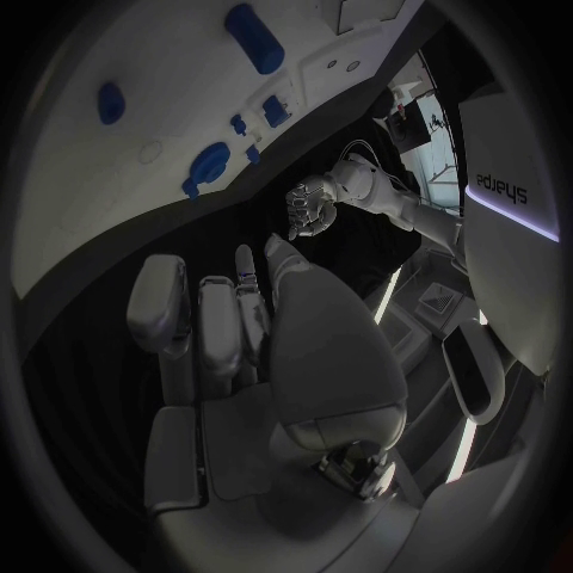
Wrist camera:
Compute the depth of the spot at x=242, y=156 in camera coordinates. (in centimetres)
In camera coordinates, the spot at x=242, y=156 has a depth of 27.0 centimetres.
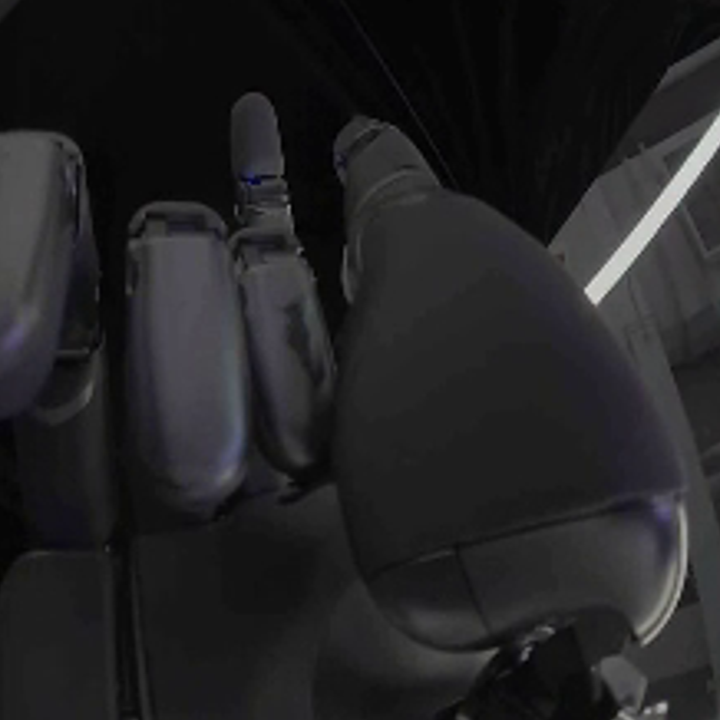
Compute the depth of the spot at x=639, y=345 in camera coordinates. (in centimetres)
In camera coordinates, the spot at x=639, y=345 has a depth of 190.3 centimetres.
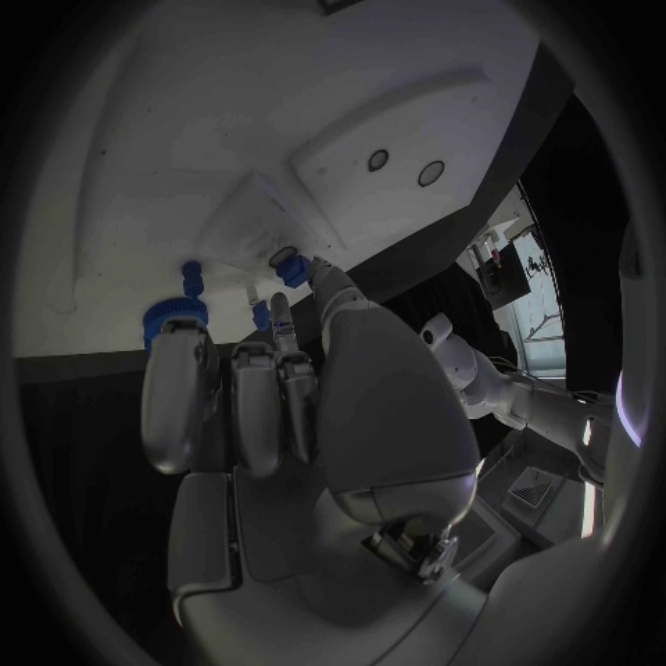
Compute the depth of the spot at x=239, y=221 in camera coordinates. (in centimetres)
In camera coordinates, the spot at x=239, y=221 has a depth of 8.8 centimetres.
